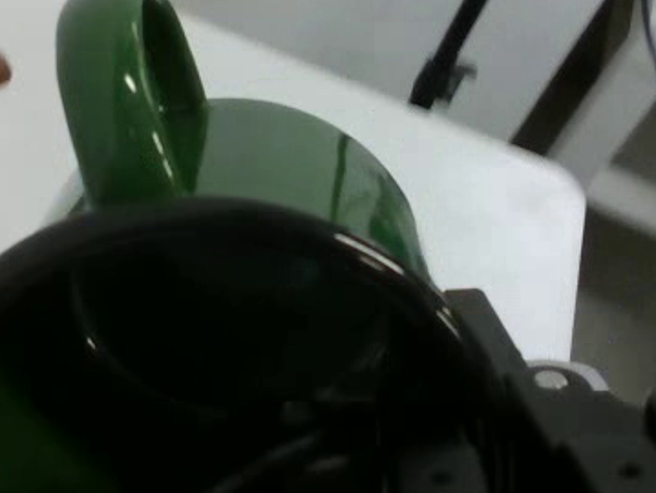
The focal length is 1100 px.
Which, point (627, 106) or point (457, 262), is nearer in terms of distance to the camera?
point (457, 262)

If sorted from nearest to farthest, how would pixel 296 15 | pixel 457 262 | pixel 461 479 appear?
pixel 461 479
pixel 457 262
pixel 296 15

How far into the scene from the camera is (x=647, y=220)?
1.41m

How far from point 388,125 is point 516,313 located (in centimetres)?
16.6

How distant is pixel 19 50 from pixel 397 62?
0.65 m

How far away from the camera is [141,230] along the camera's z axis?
0.454 feet

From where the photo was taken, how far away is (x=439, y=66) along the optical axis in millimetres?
940

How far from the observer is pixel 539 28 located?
1200mm

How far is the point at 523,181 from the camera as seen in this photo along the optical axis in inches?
30.96

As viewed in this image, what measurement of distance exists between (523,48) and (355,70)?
0.633 feet

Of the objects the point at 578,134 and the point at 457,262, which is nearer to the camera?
the point at 457,262

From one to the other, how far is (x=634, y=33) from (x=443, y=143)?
49.7 cm

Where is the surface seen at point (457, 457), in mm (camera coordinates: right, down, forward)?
(15, 24, 129)

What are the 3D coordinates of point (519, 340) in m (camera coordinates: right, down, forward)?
(0.117, 0.058, 0.687)

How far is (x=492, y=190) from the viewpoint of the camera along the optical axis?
77.0cm

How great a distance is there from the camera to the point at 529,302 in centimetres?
71.1

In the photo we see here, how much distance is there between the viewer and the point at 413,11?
47.71 inches

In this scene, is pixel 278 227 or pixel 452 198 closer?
pixel 278 227

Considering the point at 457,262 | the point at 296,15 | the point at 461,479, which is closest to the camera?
the point at 461,479

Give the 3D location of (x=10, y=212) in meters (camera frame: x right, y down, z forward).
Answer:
(-0.179, -0.019, 0.614)

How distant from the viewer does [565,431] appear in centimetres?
13.9

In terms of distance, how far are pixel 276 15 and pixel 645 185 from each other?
1.776ft

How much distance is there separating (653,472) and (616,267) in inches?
65.12
